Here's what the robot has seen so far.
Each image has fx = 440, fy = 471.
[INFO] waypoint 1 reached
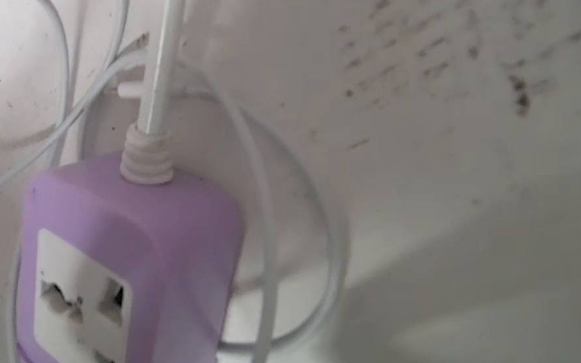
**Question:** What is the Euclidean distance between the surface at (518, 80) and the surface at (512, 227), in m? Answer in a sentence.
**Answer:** They're about 0.025m apart.

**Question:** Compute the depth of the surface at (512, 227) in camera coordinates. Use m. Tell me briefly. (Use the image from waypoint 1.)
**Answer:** 0.096m, roughly.

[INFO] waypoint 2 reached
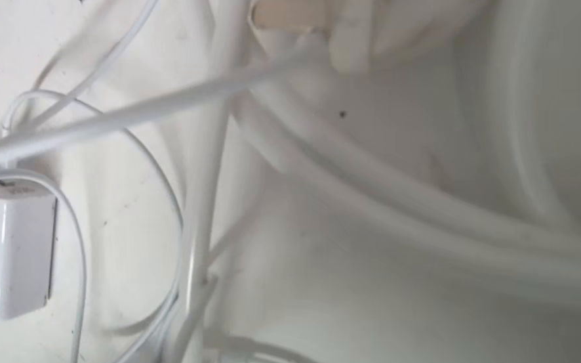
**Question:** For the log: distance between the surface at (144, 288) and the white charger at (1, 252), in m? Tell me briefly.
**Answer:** Somewhere around 0.061m.

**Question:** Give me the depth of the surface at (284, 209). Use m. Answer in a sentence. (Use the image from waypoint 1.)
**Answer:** I'd estimate 0.112m.

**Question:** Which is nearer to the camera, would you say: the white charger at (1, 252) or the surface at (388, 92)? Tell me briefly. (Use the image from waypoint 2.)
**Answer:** Closer: the surface at (388, 92)

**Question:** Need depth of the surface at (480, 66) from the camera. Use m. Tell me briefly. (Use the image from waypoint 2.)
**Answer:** 0.106m, roughly.

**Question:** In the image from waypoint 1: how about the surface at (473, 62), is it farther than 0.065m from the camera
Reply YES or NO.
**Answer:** YES

